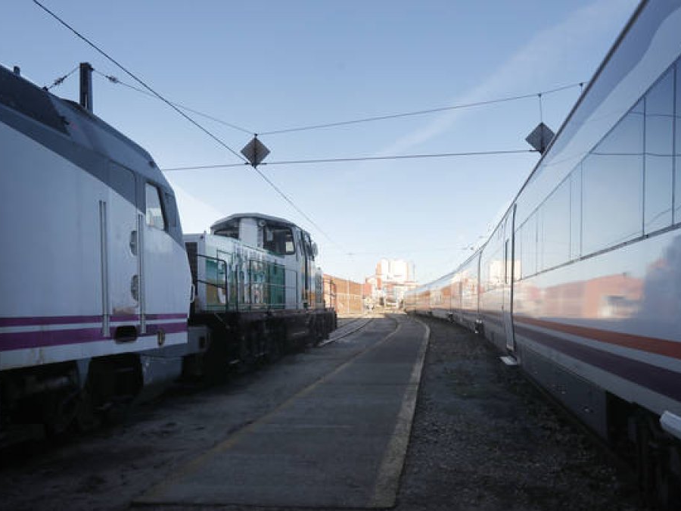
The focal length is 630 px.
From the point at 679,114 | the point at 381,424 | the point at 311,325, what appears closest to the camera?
the point at 679,114

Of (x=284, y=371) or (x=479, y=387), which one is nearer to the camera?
(x=479, y=387)

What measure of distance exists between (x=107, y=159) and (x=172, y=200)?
1727mm

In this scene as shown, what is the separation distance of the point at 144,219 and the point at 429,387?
18.6 feet

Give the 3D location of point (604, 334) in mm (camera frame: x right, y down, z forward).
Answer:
(1967, 585, 4581)

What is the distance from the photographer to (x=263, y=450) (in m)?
6.26

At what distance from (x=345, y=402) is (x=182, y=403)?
2477 millimetres

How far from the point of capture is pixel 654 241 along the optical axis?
3534 mm

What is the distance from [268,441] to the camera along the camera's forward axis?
21.8ft

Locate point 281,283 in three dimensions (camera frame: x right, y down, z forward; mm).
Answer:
(-1491, 706, 15854)

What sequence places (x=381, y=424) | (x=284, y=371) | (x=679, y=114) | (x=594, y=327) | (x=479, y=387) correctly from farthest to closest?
(x=284, y=371)
(x=479, y=387)
(x=381, y=424)
(x=594, y=327)
(x=679, y=114)

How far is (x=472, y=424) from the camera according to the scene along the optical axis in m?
7.61

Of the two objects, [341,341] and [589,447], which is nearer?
[589,447]

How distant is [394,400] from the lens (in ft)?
29.6

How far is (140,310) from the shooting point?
274 inches

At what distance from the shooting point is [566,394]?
20.8ft

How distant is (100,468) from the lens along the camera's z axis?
5.80 m

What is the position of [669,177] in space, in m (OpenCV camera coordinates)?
(1.83, -0.43, 3.42)

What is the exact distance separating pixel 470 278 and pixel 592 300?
59.5 feet

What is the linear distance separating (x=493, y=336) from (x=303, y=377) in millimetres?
4720

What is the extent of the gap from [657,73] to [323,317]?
17.9 m

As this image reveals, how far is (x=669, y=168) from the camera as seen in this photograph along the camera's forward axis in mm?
3431

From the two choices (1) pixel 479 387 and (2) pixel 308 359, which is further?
(2) pixel 308 359
